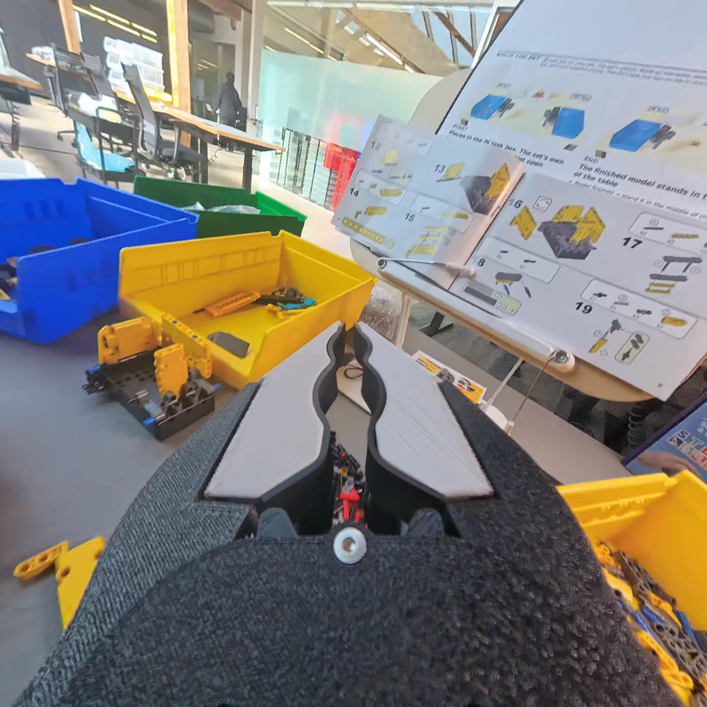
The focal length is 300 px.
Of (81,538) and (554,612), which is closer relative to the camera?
(554,612)

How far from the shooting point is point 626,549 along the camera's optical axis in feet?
0.958

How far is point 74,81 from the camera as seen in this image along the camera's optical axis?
348.4 centimetres

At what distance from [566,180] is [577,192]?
0.018 meters

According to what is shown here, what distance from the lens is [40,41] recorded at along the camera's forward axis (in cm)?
433.9

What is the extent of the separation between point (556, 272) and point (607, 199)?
68 mm

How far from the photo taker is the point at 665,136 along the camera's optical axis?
236 millimetres

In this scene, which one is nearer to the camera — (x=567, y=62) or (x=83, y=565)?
(x=83, y=565)

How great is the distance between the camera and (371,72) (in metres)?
3.865

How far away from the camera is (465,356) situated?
2.038m

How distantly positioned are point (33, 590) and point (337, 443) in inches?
8.98

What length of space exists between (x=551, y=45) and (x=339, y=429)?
1.428 feet

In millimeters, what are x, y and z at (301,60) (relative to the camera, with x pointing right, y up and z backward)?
(-783, 4401, -4457)

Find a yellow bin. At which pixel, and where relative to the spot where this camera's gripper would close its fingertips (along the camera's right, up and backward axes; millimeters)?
[245,291], offset (-191, 95, -369)

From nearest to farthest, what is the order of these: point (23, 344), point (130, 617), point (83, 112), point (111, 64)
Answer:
1. point (130, 617)
2. point (23, 344)
3. point (83, 112)
4. point (111, 64)

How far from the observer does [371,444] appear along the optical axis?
7.5 centimetres

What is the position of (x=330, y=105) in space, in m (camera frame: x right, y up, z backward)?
(-0.345, 3.667, -4.379)

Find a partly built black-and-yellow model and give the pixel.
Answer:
(153, 375)

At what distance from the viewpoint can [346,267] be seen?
20.32 inches

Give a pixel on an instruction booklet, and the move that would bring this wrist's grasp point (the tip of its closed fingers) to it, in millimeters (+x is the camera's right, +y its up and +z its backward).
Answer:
(535,245), offset (164, 83, -114)
